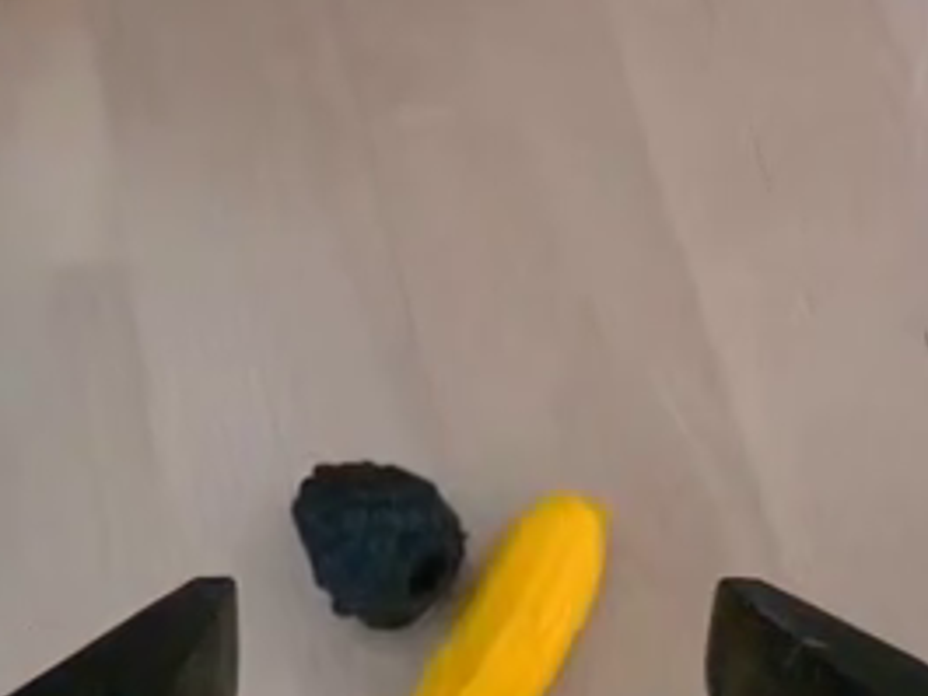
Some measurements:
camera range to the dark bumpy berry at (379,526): 15.9 centimeters
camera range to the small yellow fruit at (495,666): 15.8 centimeters
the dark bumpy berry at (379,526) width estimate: 2.1 centimeters
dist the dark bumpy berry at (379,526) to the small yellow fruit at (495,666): 2.5 centimeters
